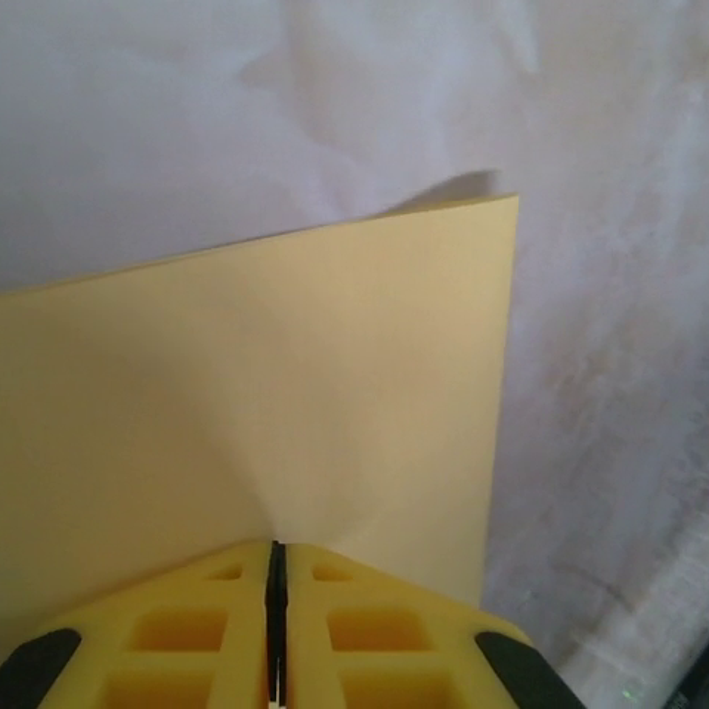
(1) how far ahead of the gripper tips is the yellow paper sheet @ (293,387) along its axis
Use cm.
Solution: 0.7 cm.
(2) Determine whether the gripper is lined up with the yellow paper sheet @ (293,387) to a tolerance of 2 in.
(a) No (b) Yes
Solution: b
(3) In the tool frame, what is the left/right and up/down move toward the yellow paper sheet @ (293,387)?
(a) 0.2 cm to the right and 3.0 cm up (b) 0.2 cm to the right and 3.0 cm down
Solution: a
